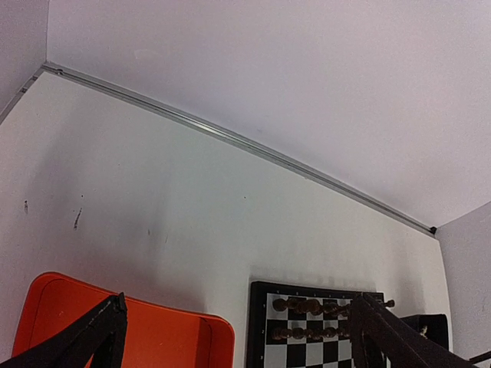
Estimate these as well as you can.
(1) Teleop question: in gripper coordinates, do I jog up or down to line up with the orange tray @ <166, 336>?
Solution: down
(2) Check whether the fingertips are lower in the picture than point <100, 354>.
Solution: no
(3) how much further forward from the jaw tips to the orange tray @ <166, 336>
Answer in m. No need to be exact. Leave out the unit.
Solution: 0.08
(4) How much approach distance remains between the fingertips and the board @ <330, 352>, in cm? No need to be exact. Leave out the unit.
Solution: 10
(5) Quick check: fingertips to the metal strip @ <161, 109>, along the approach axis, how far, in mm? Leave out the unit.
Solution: 338
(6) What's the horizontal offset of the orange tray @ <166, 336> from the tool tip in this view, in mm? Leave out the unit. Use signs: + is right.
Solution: -74
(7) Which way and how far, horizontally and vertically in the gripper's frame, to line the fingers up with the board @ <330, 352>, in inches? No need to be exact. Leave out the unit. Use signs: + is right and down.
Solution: [+5, +10]
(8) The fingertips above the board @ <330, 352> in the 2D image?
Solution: yes
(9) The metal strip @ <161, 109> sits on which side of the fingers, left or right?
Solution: left
